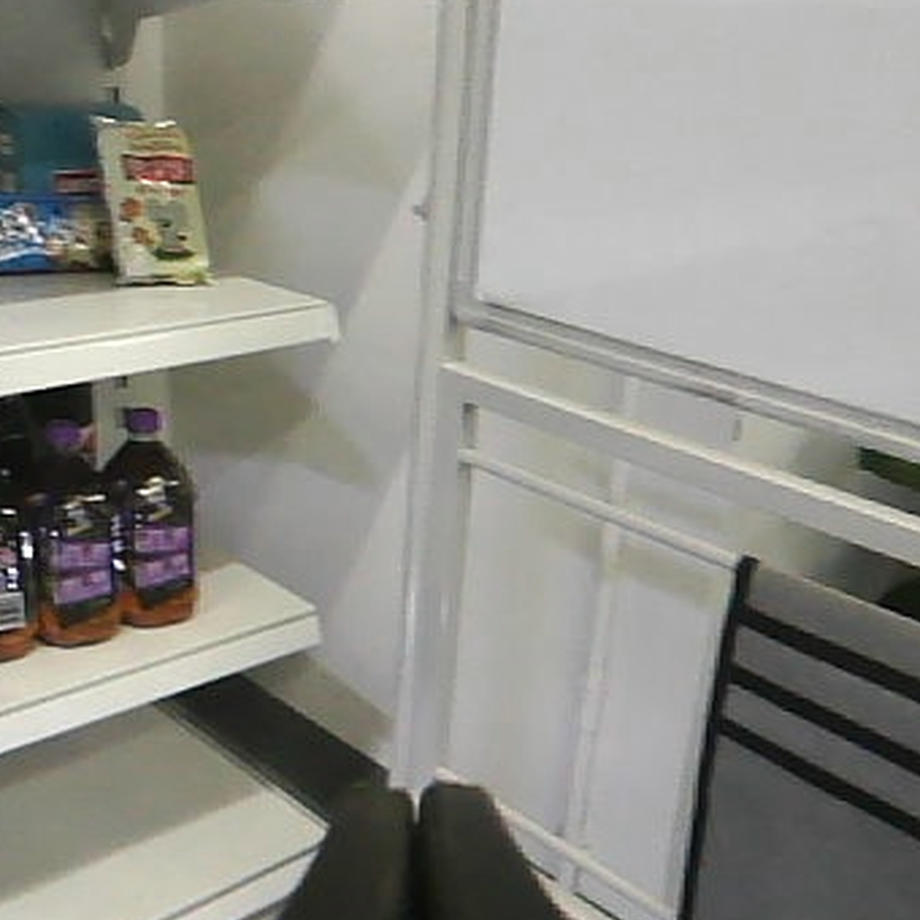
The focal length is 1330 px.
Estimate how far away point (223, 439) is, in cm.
170.7
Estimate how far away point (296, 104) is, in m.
1.455
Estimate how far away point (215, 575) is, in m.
1.368
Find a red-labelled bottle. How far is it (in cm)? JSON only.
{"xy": [152, 491], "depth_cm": 119.3}
